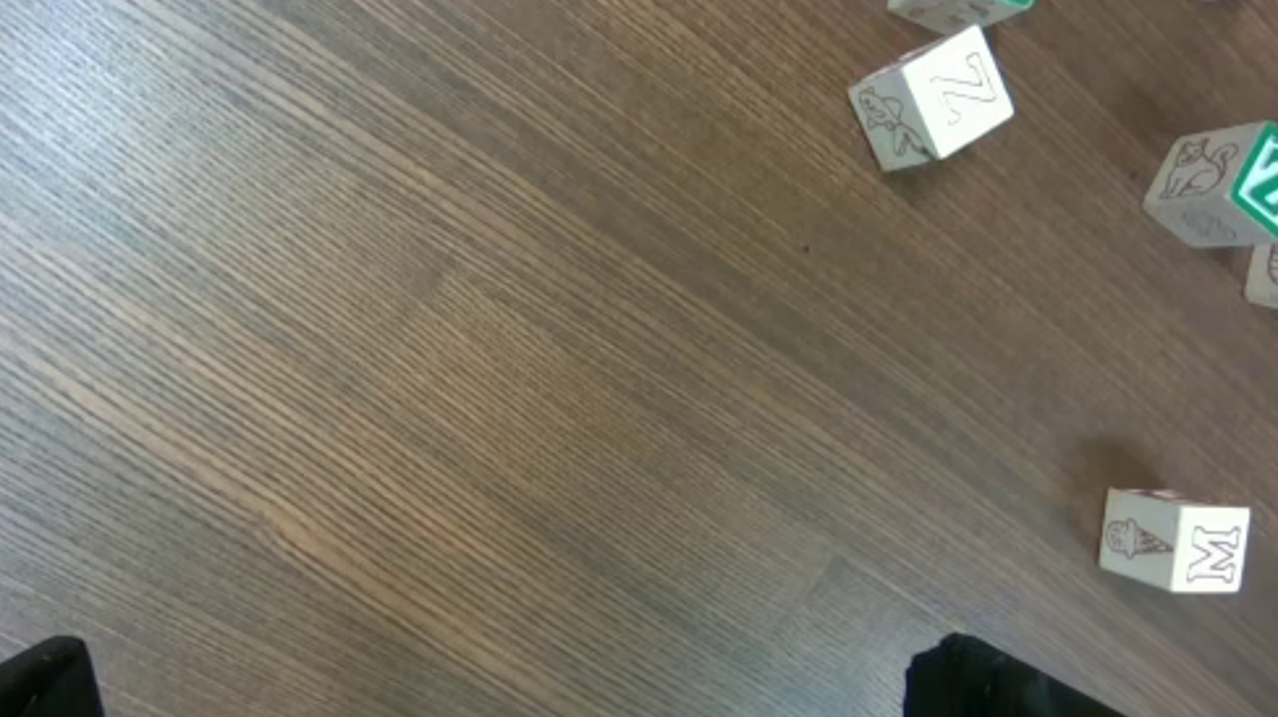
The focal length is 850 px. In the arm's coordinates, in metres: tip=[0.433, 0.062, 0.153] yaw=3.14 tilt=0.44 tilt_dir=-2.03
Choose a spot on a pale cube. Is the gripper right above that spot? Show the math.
Pale cube: pixel (1177, 540)
Spot straight below the gripper: (401, 458)
Offset right in the picture ≈ 0.258 m
Offset up in the picture ≈ -0.030 m
Picture right, in the arm's axes = (cos(yaw), sin(yaw)) = (cos(3.14), sin(3.14)) = (-1.000, 0.002)
Picture up, in the arm's axes = (-sin(yaw), cos(yaw)) = (-0.002, -1.000)
Move = offset right * picture right + offset up * picture up = 0.258 * (-1.000, 0.002) + (-0.030) * (-0.002, -1.000) = (-0.258, 0.031) m
Target = tip + move = (0.433, 0.062) + (-0.258, 0.031) = (0.175, 0.093) m
Length of the move = sqrt((-0.258)^2 + 0.031^2) = 0.260 m
Lined up (within 0.02 m)? 0.260 >= 0.02, so no
